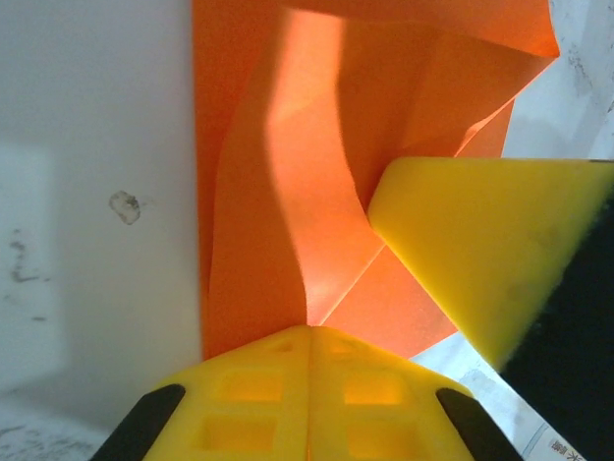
the point at (598, 58) depth estimate (cm): 14.2
the point at (23, 91) depth estimate (cm): 4.6
the point at (220, 367) depth estimate (cm): 7.0
the point at (53, 399) depth estimate (cm): 6.1
the point at (225, 124) depth estimate (cm): 6.2
the point at (489, 212) depth estimate (cm): 6.3
depth reading for the point at (424, 387) (cm): 6.3
